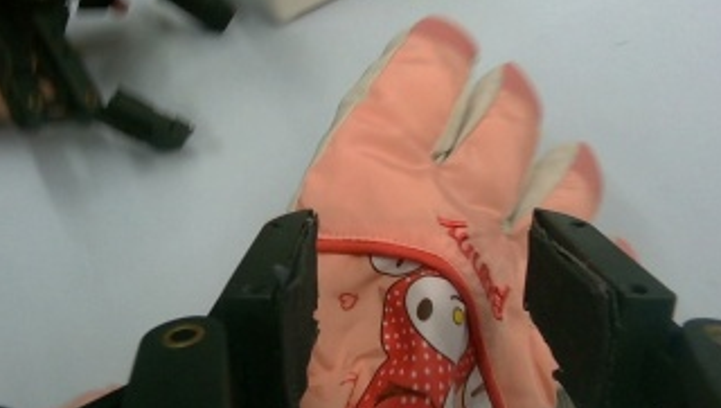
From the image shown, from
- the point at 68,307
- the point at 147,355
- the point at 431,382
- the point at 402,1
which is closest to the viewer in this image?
the point at 147,355

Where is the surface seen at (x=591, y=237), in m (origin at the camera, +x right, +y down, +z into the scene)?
(0.042, 0.006, 0.087)

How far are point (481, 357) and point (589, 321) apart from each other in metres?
0.05

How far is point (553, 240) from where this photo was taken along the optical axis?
92 millimetres

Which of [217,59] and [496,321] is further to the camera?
[217,59]

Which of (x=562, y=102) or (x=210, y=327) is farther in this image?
(x=562, y=102)

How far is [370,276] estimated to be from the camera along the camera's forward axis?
0.418ft

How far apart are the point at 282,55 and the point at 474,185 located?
6.81 inches

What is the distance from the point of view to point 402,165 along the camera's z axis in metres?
0.17

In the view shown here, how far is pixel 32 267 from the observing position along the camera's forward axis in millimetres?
237

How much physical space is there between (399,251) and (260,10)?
24.8 cm

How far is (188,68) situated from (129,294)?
142 millimetres

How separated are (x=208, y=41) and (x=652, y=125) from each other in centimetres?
26.0

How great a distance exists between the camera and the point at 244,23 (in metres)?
0.32

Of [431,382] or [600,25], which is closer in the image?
[431,382]

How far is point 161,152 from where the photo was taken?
10.51 inches

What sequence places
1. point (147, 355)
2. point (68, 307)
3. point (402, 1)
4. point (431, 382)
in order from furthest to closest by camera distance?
point (402, 1)
point (68, 307)
point (431, 382)
point (147, 355)

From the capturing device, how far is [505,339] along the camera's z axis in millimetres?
128

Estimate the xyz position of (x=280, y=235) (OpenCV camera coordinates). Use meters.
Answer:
(-0.015, 0.006, 0.091)

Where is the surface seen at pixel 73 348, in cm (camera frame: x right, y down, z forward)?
(-12.4, 6.3, 21.5)

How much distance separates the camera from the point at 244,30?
314mm

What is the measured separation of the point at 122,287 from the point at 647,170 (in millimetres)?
257

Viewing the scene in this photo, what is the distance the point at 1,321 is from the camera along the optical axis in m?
0.22
